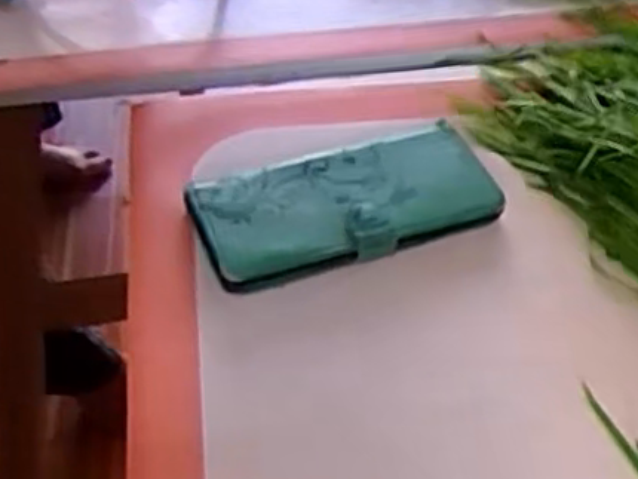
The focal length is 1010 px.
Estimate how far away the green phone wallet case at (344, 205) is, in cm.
55.9
